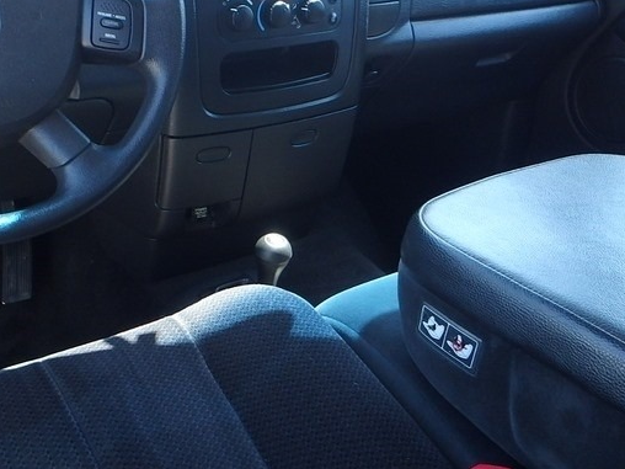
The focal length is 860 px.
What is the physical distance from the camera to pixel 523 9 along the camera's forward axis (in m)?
2.01

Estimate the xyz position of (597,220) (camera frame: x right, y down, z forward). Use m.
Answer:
(0.33, -0.02, 1.01)

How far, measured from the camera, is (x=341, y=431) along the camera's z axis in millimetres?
987

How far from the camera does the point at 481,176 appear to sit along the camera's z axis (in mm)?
2354

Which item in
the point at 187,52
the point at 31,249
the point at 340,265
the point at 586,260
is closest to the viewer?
the point at 586,260

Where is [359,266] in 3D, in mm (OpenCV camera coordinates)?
(116, 78, 2150)

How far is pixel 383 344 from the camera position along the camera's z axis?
118 centimetres

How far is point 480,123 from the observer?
7.64 feet

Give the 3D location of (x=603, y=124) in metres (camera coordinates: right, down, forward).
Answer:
(0.72, -0.27, 2.18)

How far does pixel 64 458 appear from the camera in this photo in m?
0.89

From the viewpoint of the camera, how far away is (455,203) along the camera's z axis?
42.1 inches

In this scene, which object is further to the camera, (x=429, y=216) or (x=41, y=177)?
(x=41, y=177)

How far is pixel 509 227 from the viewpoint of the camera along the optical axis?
100cm

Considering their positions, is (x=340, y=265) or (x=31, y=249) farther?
(x=340, y=265)

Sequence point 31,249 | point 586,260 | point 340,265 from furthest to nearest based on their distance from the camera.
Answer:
point 340,265 > point 31,249 > point 586,260

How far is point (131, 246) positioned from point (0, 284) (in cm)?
28

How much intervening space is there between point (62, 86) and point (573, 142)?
1.57 metres

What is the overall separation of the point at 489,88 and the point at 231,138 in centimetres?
86

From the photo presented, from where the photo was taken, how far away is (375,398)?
3.42 ft

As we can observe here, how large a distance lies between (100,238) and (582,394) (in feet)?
4.25

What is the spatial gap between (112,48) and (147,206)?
64 cm

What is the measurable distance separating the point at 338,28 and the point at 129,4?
0.59 metres
